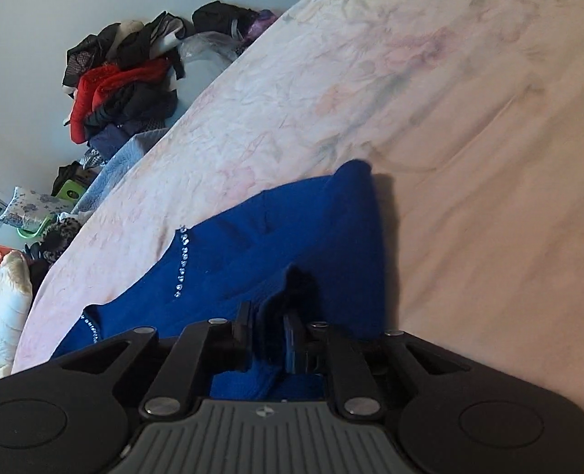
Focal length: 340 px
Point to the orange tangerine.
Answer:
I can't tell, because I don't see any orange tangerine.
